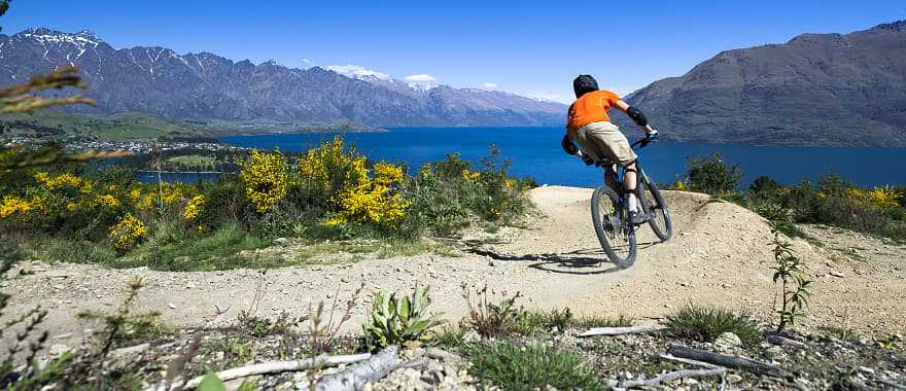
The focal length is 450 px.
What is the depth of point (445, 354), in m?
3.438
